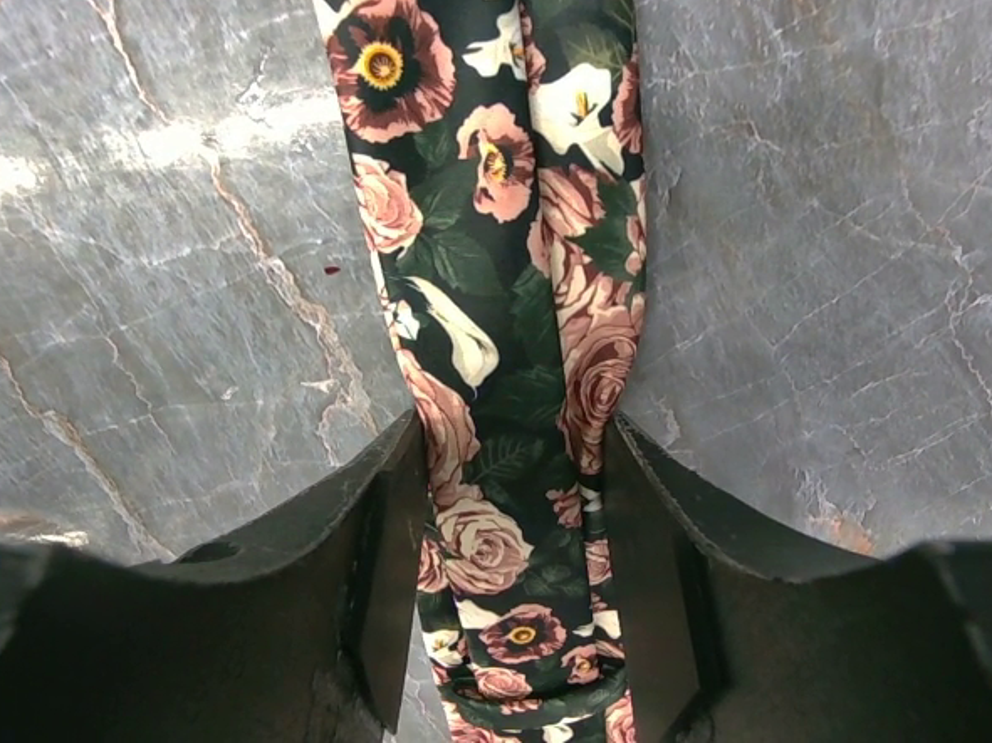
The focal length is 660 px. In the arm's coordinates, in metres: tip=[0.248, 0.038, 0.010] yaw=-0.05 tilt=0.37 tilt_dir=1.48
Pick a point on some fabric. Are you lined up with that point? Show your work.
Fabric: pixel (482, 54)
Where the gripper would land: (513, 433)
Gap right in the image ≈ -0.005 m
Gap up in the image ≈ 0.080 m
Image right, in the arm's axes = (cos(yaw), sin(yaw)) = (cos(-0.05), sin(-0.05)) = (0.999, -0.050)
Image up, in the arm's axes = (-sin(yaw), cos(yaw)) = (0.050, 0.999)
Move = gap right × image right + gap up × image up = -0.005 × (0.999, -0.050) + 0.080 × (0.050, 0.999) = (-0.001, 0.080) m
Target = tip + move = (0.248, 0.038) + (-0.001, 0.080) = (0.247, 0.118) m
Distance to move = √((-0.001)² + 0.080²) = 0.080 m
Lined up (within 0.02 m)? 0.080 ≥ 0.02, so no
